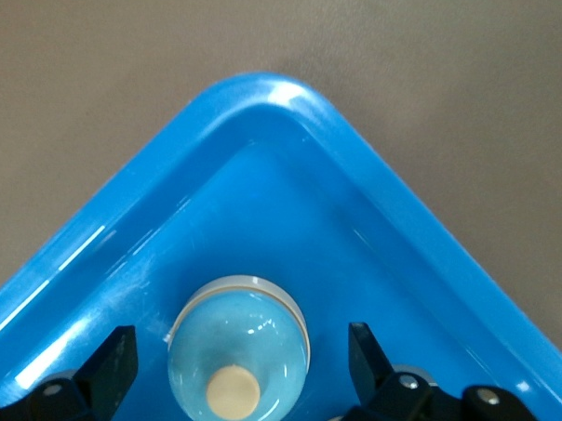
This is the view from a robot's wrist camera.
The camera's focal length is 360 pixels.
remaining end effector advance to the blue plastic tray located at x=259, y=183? 0.5 in
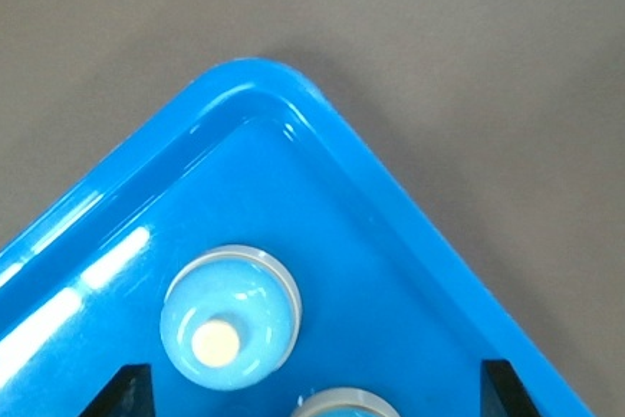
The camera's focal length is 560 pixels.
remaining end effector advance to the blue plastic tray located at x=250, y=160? 4.2 in
